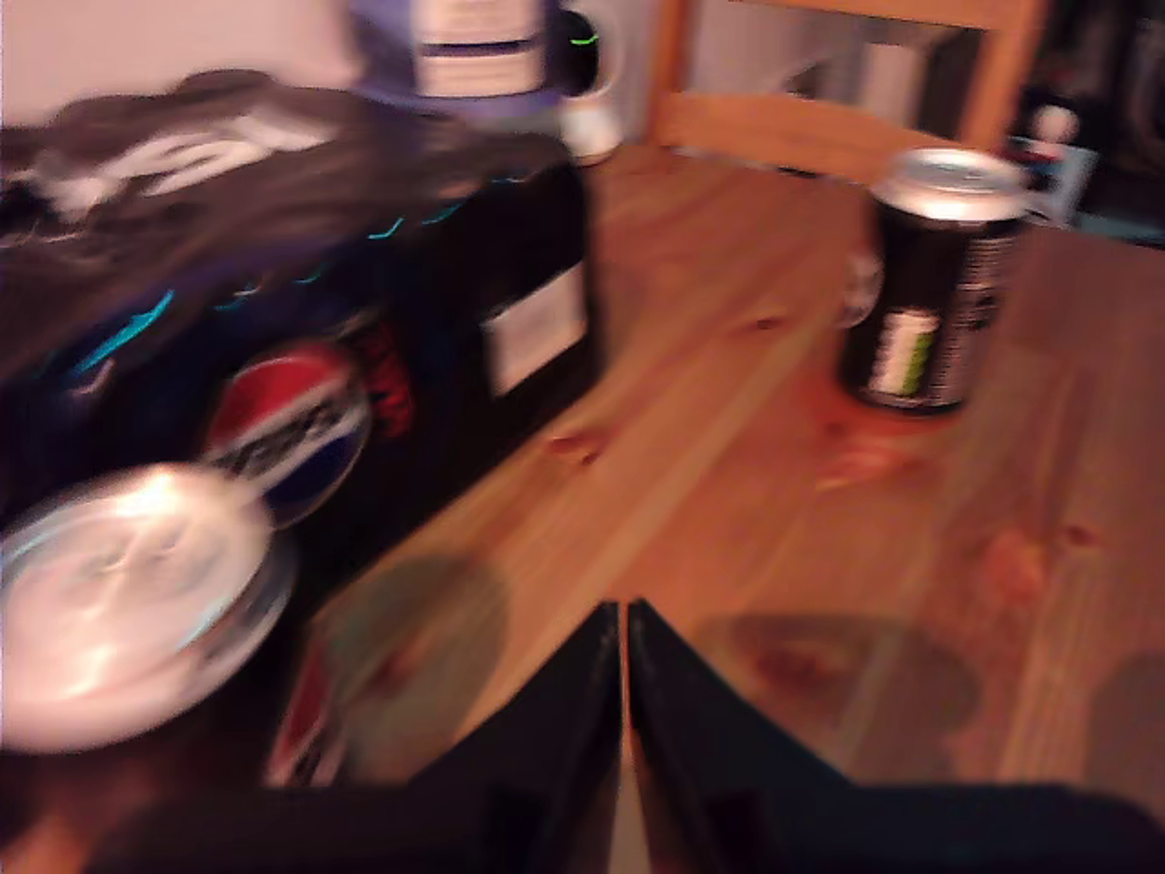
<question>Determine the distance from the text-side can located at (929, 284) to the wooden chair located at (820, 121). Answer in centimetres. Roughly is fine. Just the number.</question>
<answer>45</answer>
